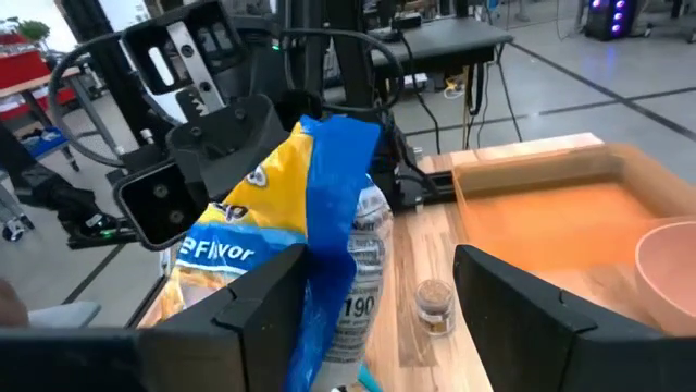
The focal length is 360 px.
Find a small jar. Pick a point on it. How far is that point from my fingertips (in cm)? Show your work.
Where the fingertips would meet: at (383, 258), depth ~ 10.9 cm
Small jar: at (433, 292), depth ~ 37.6 cm
Forward = object depth - fingertip depth = 37.6 - 10.9 = 26.7 cm
Right of the fingertips ~ 8.0 cm
Down from the fingertips ~ 8.2 cm
Distance = sqrt(forward**2 + right**2 + down**2) = sqrt(26.7**2 + 8.0**2 + 8.2**2) = 29.1 cm
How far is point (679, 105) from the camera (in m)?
2.406
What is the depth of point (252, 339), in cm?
6.3
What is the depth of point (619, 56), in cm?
341.9
